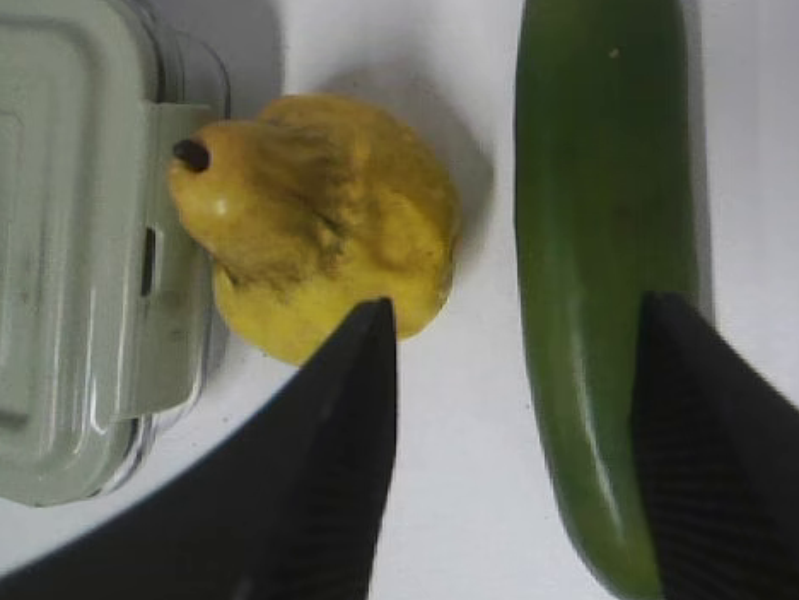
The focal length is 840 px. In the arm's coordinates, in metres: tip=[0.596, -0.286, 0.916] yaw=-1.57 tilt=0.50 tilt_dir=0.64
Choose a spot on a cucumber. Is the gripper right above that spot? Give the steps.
Cucumber: at (600, 226)
Spot straight below the gripper: (612, 273)
Error right in the picture ≈ -0.003 m
Error up in the picture ≈ 0.012 m
Picture right, in the arm's axes = (cos(yaw), sin(yaw)) = (cos(-1.57), sin(-1.57)) = (0.001, -1.000)
Picture up, in the arm's axes = (-sin(yaw), cos(yaw)) = (1.000, 0.001)
Move = error right × picture right + error up × picture up = -0.003 × (0.001, -1.000) + 0.012 × (1.000, 0.001) = (0.012, 0.003) m
New position = tip + move = (0.596, -0.286) + (0.012, 0.003) = (0.608, -0.283) m
Length of the move = √(0.012² + 0.003²) = 0.012 m
Lined up (within 0.02 m)? 0.012 < 0.02, so yes
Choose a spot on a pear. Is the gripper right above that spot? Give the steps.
Pear: at (320, 226)
Spot straight below the gripper: (612, 273)
Error right in the picture ≈ -0.066 m
Error up in the picture ≈ 0.012 m
Picture right, in the arm's axes = (cos(yaw), sin(yaw)) = (cos(-1.57), sin(-1.57)) = (0.001, -1.000)
Picture up, in the arm's axes = (-sin(yaw), cos(yaw)) = (1.000, 0.001)
Move = error right × picture right + error up × picture up = -0.066 × (0.001, -1.000) + 0.012 × (1.000, 0.001) = (0.012, 0.066) m
New position = tip + move = (0.596, -0.286) + (0.012, 0.066) = (0.608, -0.220) m
Length of the move = √(0.012² + 0.066²) = 0.067 m
Lined up (within 0.02 m)? 0.067 ≥ 0.02, so no
